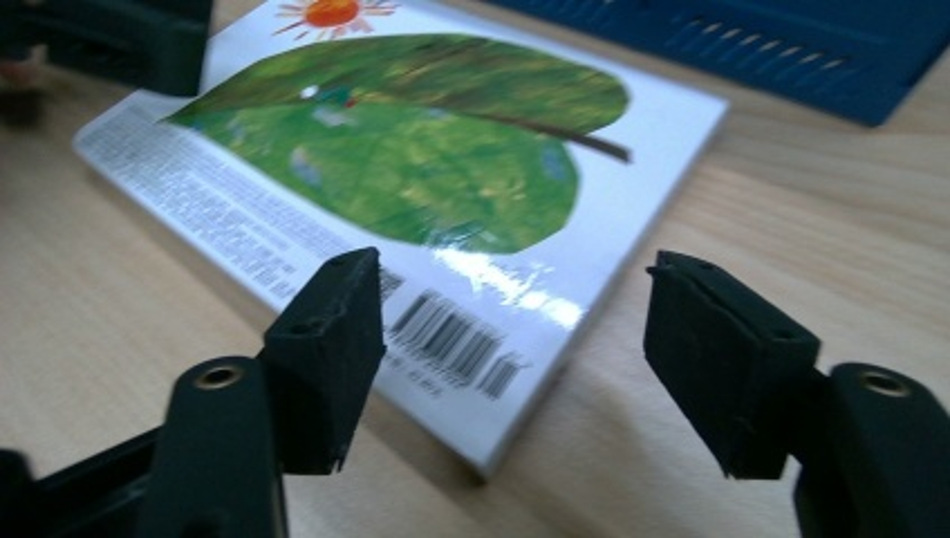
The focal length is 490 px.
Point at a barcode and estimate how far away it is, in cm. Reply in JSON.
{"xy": [440, 332], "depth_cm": 10.6}
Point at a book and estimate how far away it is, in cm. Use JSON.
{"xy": [397, 128], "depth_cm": 15.7}
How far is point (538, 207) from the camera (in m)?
0.136
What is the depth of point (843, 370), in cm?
6.6
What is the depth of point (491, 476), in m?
0.113
